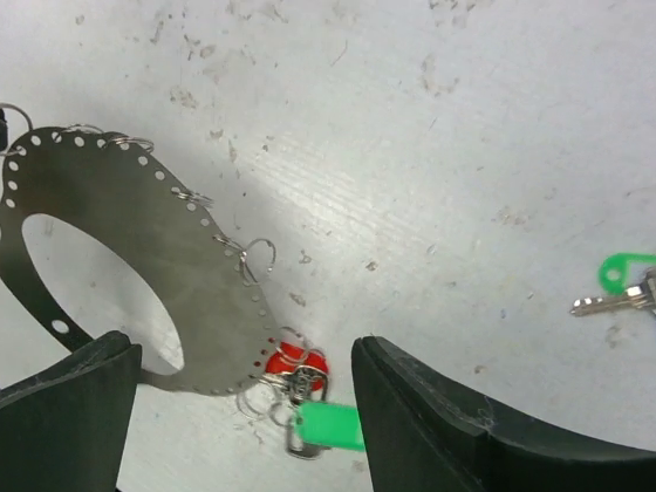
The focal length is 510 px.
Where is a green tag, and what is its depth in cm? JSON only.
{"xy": [327, 422], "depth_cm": 27.4}
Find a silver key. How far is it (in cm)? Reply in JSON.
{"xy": [655, 295], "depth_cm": 24.3}
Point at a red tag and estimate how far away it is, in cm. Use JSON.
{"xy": [279, 366], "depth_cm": 28.6}
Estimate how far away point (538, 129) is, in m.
0.266
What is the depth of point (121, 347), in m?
0.135
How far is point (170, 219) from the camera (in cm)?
23.2
